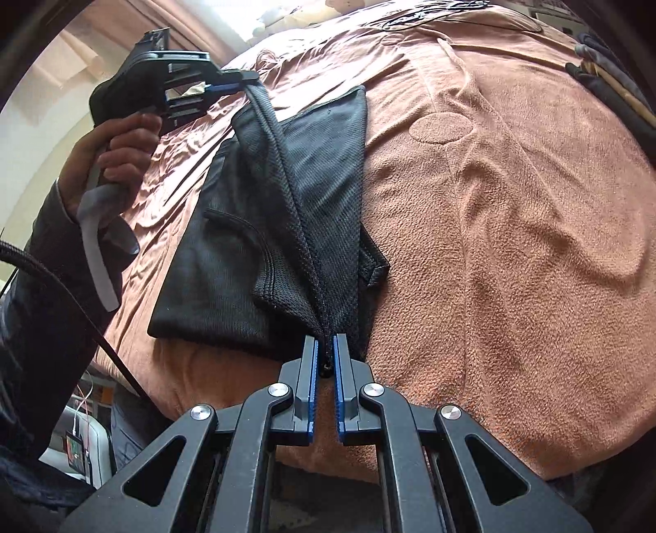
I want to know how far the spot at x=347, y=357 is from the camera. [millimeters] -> Looks like 103mm.
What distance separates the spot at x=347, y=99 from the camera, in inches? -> Looks like 11.8in.
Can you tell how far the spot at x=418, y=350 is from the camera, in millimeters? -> It's about 135mm away.
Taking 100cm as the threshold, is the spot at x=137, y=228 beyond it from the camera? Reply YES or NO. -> NO
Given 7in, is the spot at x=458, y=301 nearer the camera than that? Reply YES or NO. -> YES
